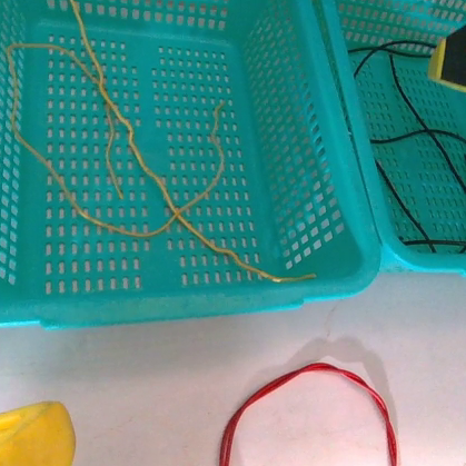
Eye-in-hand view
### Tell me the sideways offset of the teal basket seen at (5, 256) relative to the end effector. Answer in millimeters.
left: 179mm

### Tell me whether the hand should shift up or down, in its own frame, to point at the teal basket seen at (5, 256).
down

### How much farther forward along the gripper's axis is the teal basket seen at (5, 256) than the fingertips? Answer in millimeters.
192mm

